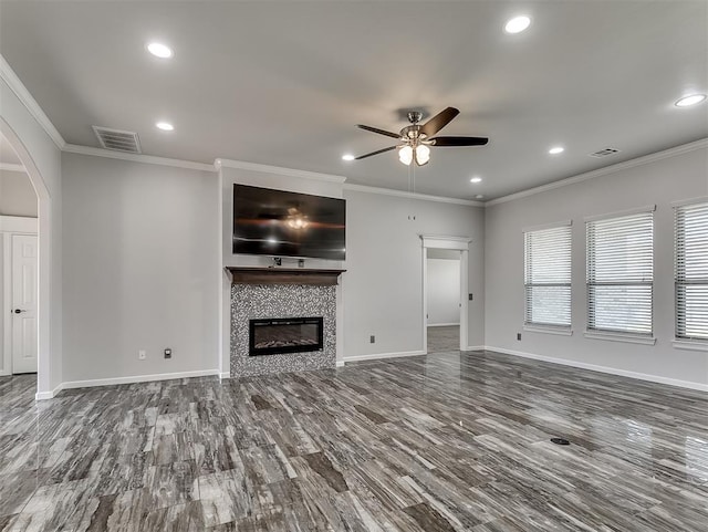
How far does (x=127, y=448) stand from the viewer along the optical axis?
2.95 metres

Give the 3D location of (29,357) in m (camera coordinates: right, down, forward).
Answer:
(-4.77, 1.35, 5.41)

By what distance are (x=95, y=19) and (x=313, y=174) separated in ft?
11.8

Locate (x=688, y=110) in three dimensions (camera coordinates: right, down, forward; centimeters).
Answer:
(334, -156, 368)

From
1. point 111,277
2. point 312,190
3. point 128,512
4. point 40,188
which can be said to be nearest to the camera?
point 128,512

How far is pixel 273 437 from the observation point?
3.17 m

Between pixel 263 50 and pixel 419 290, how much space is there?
511 cm

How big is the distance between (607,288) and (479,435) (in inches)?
149

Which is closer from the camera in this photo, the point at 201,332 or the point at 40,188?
the point at 40,188

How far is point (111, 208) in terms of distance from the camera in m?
4.90

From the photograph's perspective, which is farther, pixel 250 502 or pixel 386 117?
pixel 386 117

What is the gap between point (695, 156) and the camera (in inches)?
180

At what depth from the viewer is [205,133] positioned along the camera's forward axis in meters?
4.26

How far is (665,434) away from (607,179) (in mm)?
3786

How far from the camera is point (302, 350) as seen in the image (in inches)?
224

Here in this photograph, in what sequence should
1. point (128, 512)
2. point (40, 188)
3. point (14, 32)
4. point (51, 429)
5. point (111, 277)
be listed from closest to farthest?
point (128, 512) → point (14, 32) → point (51, 429) → point (40, 188) → point (111, 277)

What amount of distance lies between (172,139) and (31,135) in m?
1.30

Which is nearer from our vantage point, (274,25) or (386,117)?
(274,25)

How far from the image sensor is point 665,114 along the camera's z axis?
3.77m

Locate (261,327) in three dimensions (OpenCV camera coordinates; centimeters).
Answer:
(-136, 91, 542)

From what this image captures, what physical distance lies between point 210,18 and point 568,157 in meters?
4.74

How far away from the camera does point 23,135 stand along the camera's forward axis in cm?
343

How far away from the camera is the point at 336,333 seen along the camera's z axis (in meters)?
5.96
